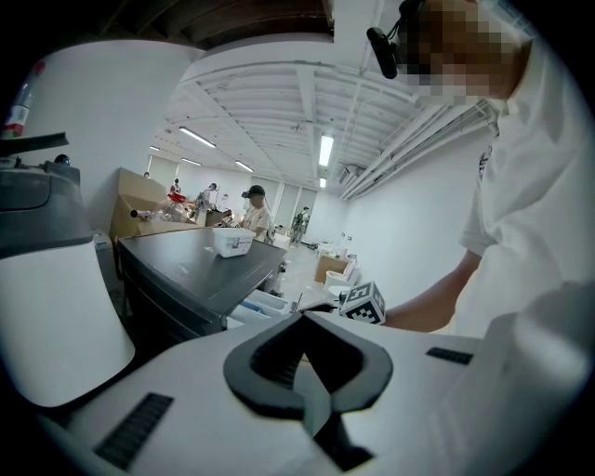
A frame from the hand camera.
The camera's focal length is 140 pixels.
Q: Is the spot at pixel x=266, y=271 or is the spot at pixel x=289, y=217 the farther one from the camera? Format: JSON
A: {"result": "spot at pixel x=289, y=217"}
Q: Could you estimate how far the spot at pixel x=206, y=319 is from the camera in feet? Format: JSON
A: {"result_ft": 0.8}
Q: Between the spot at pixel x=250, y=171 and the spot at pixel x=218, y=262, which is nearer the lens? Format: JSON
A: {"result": "spot at pixel x=218, y=262"}
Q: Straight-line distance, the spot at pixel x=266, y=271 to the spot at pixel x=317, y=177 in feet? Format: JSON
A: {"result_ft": 13.7}
